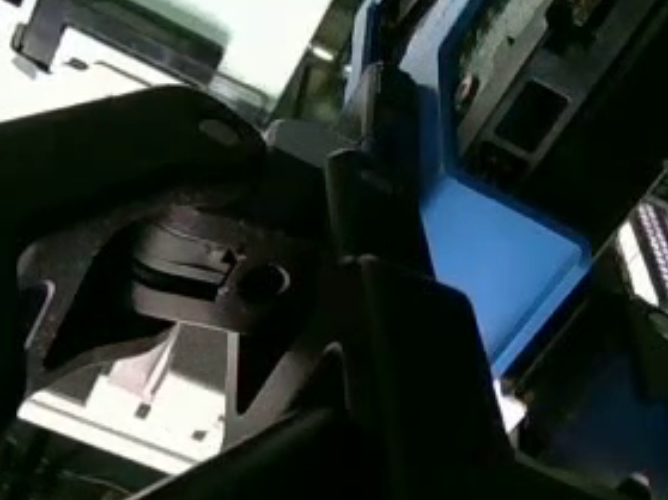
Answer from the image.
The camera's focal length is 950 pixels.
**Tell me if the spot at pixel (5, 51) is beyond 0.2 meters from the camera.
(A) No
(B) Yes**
(B)

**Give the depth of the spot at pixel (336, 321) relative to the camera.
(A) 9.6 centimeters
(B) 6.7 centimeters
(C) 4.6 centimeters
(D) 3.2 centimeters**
(A)

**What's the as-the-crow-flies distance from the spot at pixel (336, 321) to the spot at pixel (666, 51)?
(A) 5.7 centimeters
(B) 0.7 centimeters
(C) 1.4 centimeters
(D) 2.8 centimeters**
(A)

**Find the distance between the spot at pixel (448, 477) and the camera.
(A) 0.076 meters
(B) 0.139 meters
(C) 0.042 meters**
(A)

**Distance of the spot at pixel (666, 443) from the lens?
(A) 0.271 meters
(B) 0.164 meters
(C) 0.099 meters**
(C)

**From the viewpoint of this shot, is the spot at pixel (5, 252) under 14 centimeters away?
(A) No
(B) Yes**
(B)

